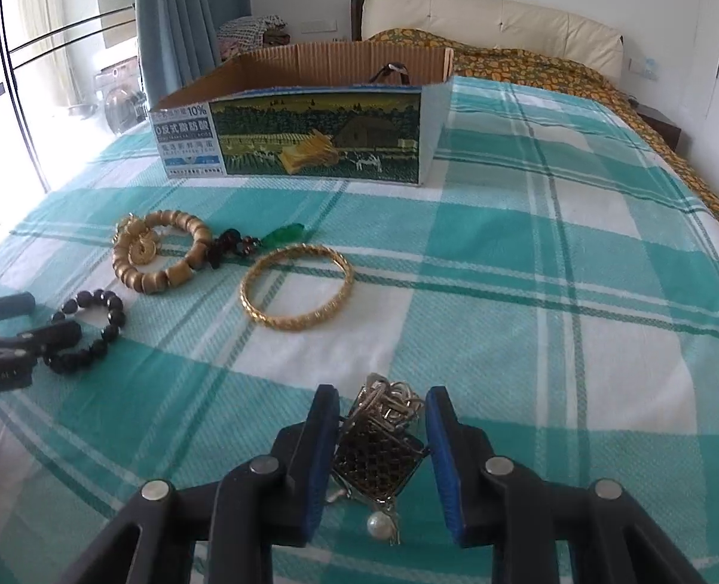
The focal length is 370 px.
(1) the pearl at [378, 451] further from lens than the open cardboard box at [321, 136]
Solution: no
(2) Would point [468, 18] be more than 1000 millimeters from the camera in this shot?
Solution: yes
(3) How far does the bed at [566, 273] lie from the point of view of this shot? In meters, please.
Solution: 0.212
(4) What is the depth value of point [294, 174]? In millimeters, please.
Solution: 312
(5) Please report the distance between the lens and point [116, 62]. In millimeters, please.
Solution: 1808
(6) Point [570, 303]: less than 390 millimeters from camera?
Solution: yes
